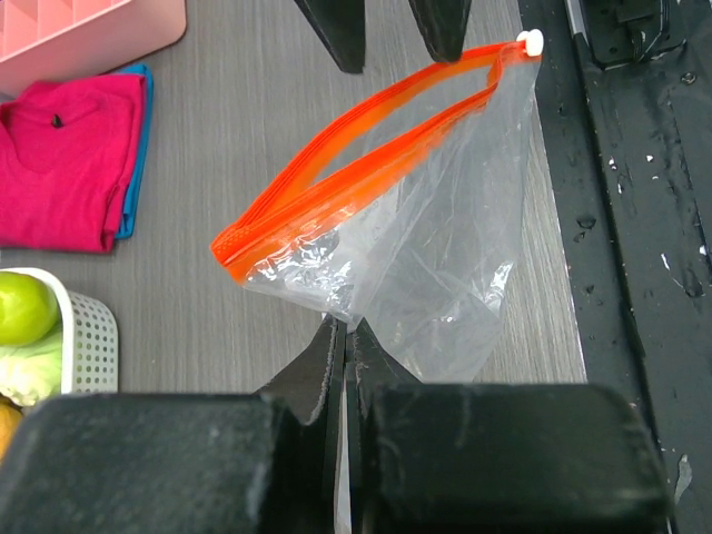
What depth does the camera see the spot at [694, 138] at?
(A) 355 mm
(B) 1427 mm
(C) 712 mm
A
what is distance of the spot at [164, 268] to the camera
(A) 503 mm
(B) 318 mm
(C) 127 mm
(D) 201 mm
A
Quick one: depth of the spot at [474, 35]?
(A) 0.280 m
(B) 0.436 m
B
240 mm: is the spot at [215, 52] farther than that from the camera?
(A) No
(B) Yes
B
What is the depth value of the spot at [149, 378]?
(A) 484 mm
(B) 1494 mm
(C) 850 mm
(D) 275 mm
A
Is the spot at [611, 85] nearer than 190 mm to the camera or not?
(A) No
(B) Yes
A
